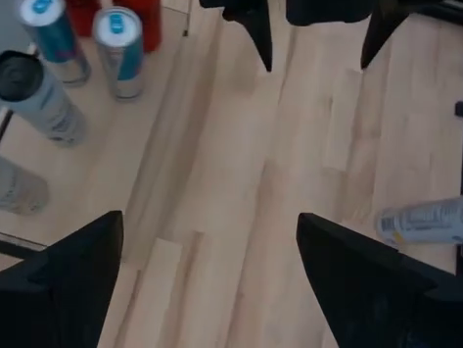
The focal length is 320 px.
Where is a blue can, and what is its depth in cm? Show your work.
Location: (41, 9)
Endpoints: (37, 46), (73, 31)
Size in the image = sqrt((73 - 37)^2 + (46 - 31)^2) = 39 px
Real size: about 4.6 cm
Distance = focal length * real size / size in the image = 320 * 4.6 / 39 = 37.7 cm
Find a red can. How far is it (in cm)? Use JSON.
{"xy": [86, 10], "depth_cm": 43.4}
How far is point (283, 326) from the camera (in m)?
0.458
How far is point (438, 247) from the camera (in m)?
0.506
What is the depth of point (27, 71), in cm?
30.4
